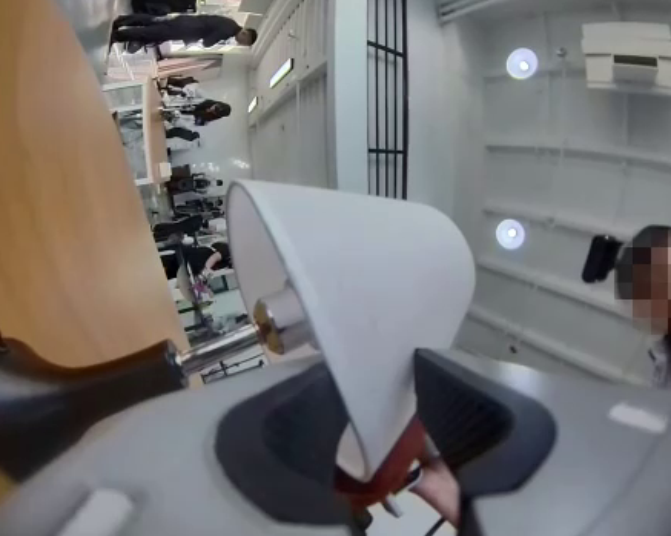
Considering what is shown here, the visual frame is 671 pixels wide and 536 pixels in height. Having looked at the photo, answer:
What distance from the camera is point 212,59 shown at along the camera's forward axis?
4.13m

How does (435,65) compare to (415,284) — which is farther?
(435,65)

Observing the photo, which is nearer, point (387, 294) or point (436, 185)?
point (387, 294)

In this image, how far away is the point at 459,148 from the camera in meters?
3.52

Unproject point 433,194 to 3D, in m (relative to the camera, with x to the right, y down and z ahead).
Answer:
(1.686, -1.269, 3.612)

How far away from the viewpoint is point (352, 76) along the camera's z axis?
7.268ft

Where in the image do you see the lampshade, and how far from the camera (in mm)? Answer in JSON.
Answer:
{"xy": [347, 280], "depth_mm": 89}

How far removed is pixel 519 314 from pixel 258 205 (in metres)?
5.05

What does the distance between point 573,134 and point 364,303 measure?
4.46 metres

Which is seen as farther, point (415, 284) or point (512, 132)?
point (512, 132)

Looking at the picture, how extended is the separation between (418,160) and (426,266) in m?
3.77

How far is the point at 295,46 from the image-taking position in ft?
9.15

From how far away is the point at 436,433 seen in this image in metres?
0.08

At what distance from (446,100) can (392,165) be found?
1.70 m

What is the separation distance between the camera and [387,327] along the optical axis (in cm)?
9.5

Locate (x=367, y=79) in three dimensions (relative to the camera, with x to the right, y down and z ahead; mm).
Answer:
(340, -2447, 2401)

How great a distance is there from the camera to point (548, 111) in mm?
2177

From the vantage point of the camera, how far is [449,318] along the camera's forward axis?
120 mm
